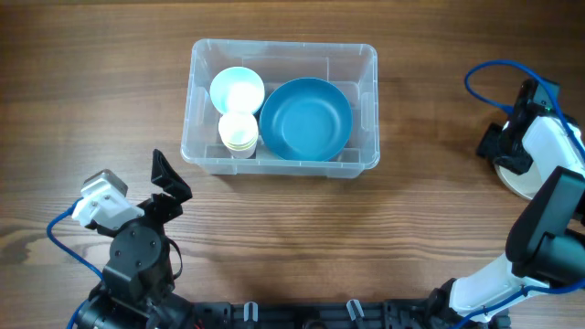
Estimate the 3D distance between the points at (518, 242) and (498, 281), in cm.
8.6
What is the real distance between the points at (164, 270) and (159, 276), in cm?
0.9
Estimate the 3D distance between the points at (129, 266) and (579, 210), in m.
0.525
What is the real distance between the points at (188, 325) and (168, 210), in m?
0.235
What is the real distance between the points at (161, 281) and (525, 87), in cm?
67.9
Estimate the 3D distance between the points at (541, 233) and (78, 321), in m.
0.551
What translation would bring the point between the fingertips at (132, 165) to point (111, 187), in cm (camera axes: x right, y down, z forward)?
-3.6, 3.4, 0.4
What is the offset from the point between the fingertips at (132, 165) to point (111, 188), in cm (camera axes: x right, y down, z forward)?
-3.5, 3.5, 0.4
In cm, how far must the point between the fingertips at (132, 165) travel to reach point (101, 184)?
5.2
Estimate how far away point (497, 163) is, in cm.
82.9
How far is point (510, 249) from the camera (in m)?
0.511
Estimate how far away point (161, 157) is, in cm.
62.1
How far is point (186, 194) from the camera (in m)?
0.610
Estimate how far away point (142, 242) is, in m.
0.476
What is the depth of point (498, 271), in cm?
56.2
